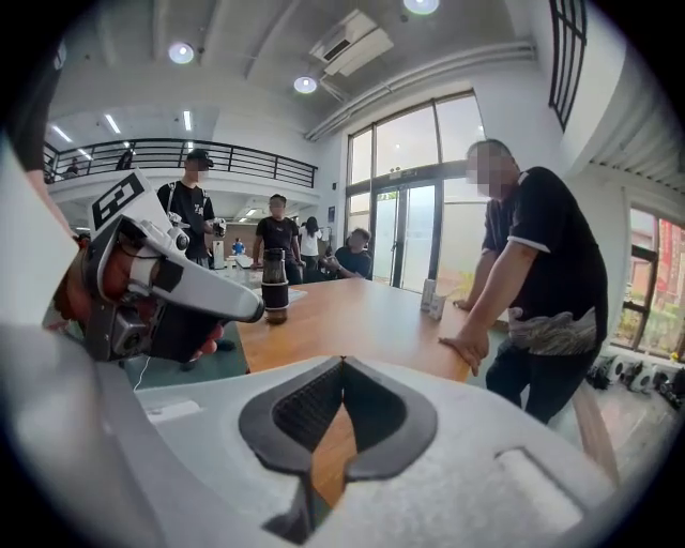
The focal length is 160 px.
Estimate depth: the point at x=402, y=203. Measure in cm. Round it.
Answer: about 325 cm
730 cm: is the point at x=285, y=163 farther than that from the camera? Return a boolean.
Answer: false
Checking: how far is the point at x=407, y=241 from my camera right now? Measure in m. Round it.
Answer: about 3.36 m
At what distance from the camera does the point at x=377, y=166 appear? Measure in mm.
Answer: about 3512 mm
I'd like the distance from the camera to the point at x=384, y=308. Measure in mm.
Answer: about 732 mm
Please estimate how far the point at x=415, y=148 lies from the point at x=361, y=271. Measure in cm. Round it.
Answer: about 310 cm
